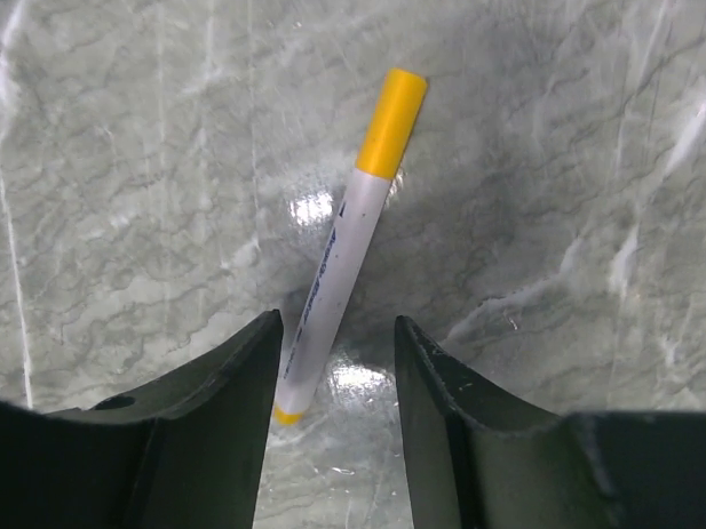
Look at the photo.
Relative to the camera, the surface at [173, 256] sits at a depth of 0.161 m.
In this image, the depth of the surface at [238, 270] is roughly 0.159 m.
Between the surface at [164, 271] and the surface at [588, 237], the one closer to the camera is the surface at [588, 237].
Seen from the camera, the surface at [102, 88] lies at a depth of 0.152 m.
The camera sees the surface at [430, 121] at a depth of 0.138 m.
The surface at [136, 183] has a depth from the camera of 0.157 m.
